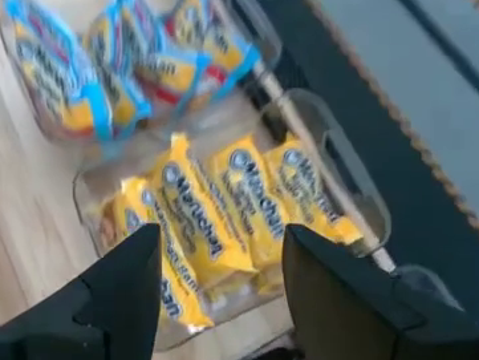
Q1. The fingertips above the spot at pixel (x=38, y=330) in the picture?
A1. yes

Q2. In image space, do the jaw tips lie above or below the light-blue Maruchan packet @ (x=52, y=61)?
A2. below

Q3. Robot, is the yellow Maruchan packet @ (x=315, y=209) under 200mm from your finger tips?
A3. no

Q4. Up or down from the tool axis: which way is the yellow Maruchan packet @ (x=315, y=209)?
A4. down

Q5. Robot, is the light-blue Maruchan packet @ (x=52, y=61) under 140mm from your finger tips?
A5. no

